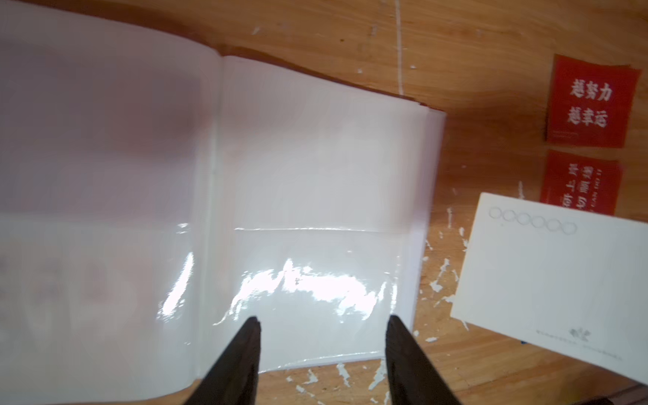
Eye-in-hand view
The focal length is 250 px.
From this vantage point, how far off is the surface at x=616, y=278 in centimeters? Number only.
16.6
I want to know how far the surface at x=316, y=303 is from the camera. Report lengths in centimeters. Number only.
23.6
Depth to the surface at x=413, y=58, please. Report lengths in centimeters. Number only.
23.3
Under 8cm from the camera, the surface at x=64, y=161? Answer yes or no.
No.
